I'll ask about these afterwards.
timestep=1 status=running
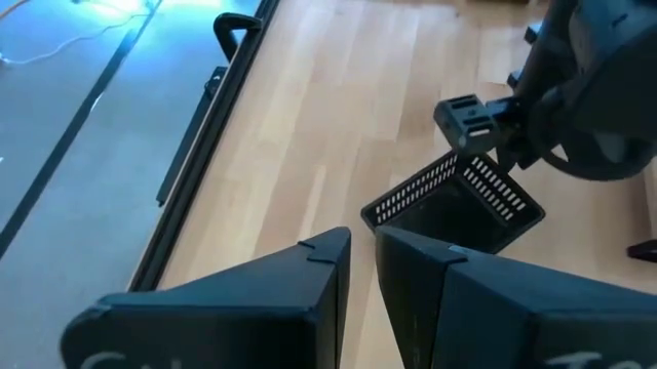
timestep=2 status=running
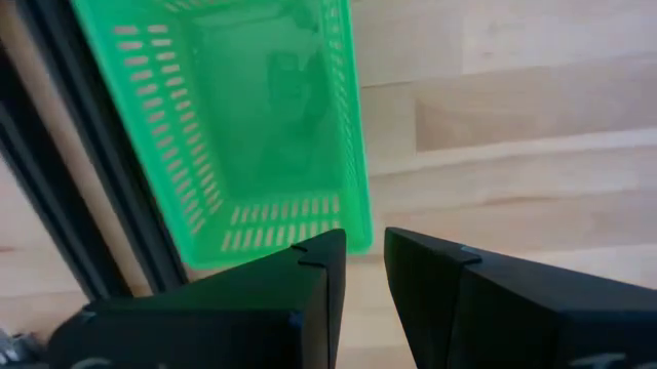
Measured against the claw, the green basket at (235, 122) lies left.
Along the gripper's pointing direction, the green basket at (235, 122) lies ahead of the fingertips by 122 mm.
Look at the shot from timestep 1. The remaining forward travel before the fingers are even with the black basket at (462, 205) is 274 mm.
